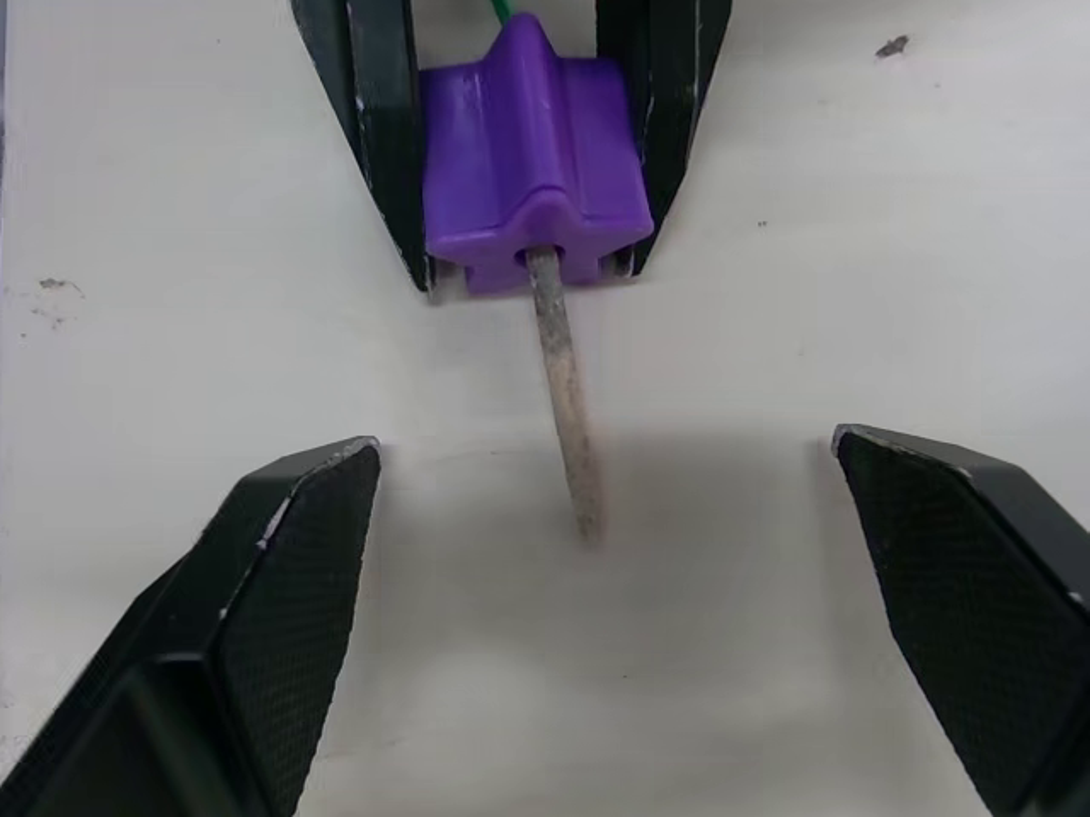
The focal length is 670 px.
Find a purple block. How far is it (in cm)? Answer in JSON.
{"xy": [532, 165], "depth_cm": 9.0}
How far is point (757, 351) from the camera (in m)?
0.11
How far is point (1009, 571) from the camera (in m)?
0.06
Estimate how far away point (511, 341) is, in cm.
11.2
